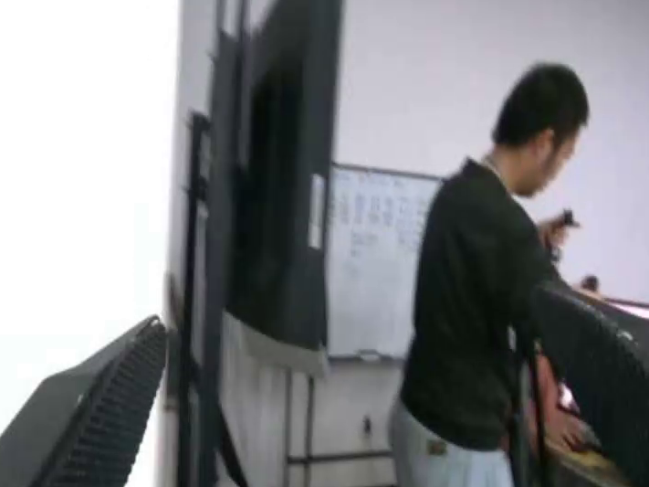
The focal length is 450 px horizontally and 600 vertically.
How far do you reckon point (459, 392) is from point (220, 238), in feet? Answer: about 2.7 ft
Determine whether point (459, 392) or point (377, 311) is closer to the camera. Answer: point (459, 392)
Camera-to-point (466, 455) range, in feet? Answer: about 4.2 ft
